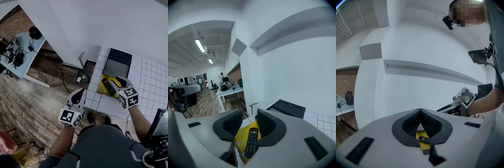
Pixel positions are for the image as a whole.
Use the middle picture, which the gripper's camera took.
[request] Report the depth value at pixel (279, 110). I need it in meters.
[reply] 0.266 m
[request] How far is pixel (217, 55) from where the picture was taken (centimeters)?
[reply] 334.8 cm
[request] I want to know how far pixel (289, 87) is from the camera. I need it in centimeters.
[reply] 45.4 cm
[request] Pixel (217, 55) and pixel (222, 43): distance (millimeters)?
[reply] 1753 mm
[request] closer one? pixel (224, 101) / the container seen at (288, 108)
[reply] the container seen at (288, 108)
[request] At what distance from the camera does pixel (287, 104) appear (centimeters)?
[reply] 28.9 cm
